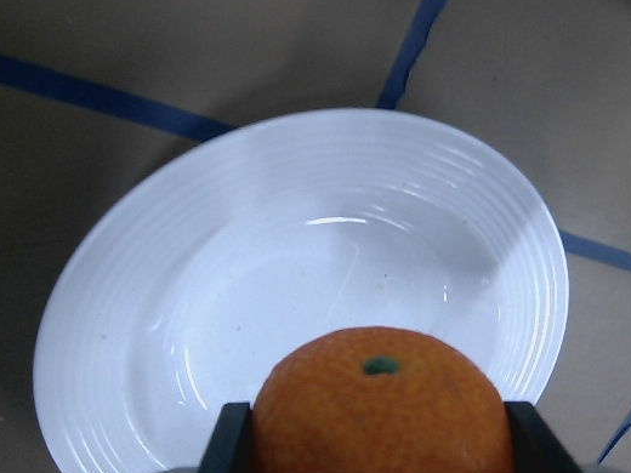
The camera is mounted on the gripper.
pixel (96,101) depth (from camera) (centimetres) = 20.2
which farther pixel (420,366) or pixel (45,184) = pixel (45,184)
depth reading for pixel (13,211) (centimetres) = 21.1
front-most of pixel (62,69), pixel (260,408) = pixel (260,408)
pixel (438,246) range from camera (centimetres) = 24.5
